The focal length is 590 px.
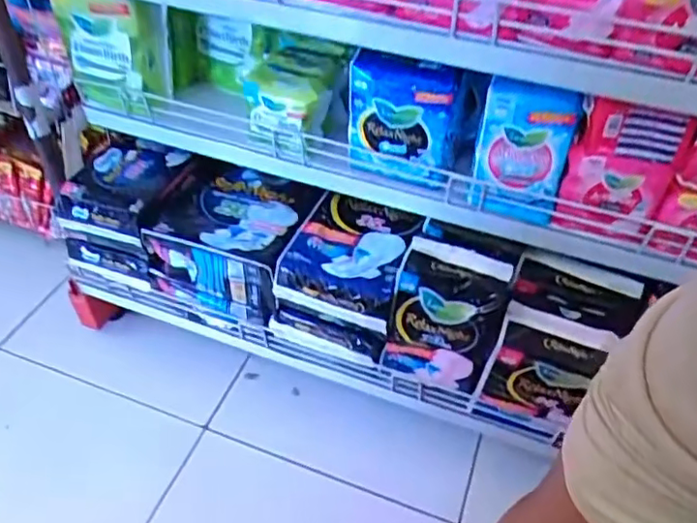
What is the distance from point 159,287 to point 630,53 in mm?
650

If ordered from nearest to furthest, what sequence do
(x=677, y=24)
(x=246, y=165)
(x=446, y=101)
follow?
(x=677, y=24)
(x=446, y=101)
(x=246, y=165)

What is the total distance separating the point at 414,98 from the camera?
633 mm

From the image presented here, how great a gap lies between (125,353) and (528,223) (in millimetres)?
666

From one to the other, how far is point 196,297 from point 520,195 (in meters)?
0.458

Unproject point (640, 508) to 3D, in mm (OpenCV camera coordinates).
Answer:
(147, 124, 298)

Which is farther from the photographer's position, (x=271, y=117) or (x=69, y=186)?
(x=69, y=186)

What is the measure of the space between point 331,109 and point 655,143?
0.368 meters

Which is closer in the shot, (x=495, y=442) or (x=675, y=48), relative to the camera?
(x=675, y=48)

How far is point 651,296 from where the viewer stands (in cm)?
70.0

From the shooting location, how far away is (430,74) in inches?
24.19

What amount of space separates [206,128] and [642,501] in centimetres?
63.6

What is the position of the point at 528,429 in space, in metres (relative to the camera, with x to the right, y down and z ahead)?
(0.230, 0.215, 0.762)

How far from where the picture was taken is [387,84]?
62.9 cm

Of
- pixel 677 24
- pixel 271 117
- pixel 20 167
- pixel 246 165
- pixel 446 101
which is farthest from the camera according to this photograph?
pixel 20 167

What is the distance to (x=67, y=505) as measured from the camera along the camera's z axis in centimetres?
85.7

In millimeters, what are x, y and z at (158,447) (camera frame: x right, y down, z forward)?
(-291, 285, 911)

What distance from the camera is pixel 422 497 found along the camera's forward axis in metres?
0.839

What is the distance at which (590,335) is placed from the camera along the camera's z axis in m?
0.658

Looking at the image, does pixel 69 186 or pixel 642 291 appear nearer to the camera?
pixel 642 291

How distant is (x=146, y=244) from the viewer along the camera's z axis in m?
0.803

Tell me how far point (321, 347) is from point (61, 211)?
0.399 metres

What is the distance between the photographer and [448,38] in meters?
0.571
